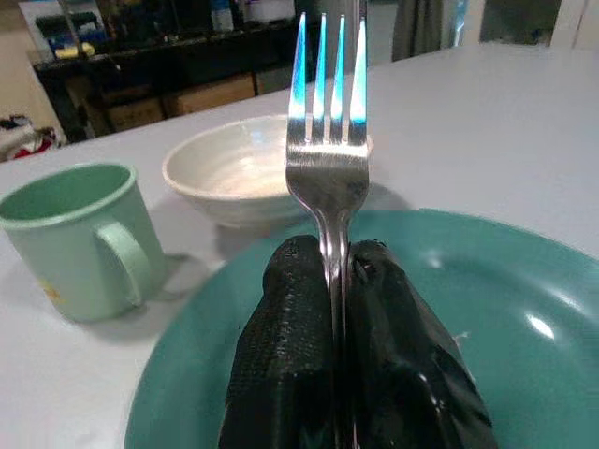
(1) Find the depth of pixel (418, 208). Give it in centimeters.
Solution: 33.1 centimeters
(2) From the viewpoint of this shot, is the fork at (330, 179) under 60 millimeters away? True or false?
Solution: false
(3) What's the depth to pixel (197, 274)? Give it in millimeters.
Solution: 272 millimeters
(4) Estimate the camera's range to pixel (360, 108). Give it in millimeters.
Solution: 125 millimeters
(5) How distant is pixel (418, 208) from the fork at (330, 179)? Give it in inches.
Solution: 9.3 inches
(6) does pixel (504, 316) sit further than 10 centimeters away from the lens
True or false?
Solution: true
